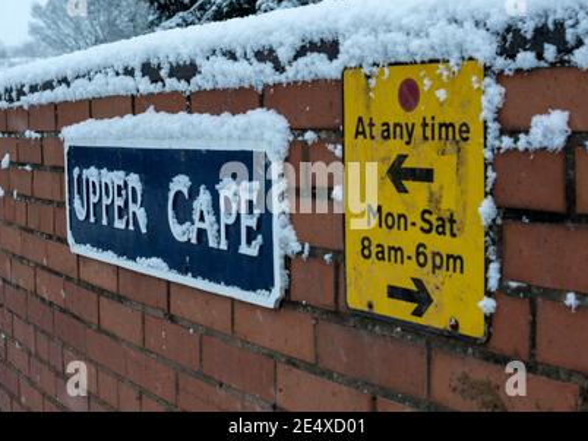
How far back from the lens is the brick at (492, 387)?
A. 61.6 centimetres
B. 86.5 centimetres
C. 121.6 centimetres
C
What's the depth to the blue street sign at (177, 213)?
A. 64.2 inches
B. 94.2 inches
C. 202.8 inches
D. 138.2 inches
A
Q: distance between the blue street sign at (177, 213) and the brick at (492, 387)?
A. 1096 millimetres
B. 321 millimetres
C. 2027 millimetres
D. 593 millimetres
D
